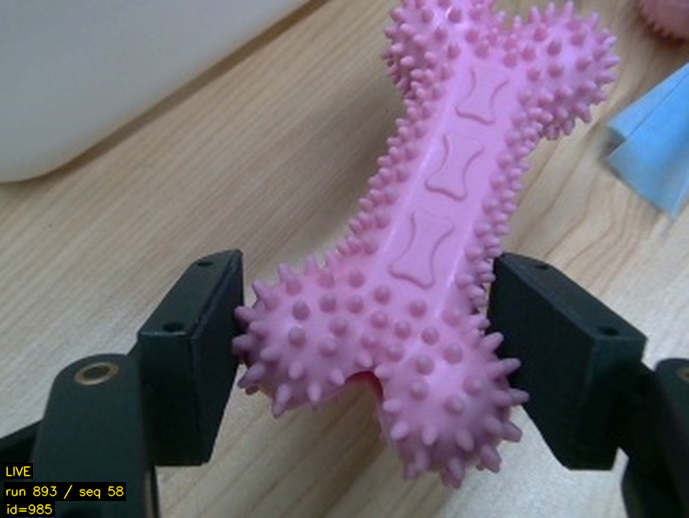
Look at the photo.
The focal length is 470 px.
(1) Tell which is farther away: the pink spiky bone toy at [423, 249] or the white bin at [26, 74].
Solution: the white bin
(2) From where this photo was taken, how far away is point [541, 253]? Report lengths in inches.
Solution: 5.9 inches
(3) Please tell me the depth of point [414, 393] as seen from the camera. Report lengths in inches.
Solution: 2.8 inches
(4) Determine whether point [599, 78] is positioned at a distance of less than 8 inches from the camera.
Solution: yes
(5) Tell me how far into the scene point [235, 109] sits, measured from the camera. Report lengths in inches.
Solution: 6.5 inches
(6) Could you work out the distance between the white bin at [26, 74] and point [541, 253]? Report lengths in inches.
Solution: 5.9 inches
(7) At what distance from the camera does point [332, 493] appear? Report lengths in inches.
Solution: 4.9 inches
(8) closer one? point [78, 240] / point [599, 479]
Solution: point [599, 479]
